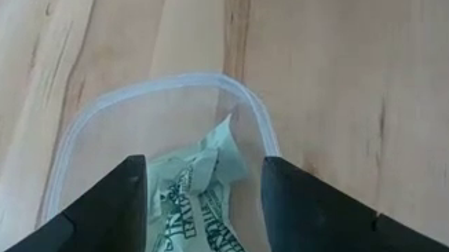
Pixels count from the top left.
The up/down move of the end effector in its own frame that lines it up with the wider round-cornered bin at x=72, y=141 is 5.5 centimetres down.
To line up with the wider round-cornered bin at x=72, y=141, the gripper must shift left.
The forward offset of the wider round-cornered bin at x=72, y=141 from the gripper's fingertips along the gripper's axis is 13.5 centimetres.
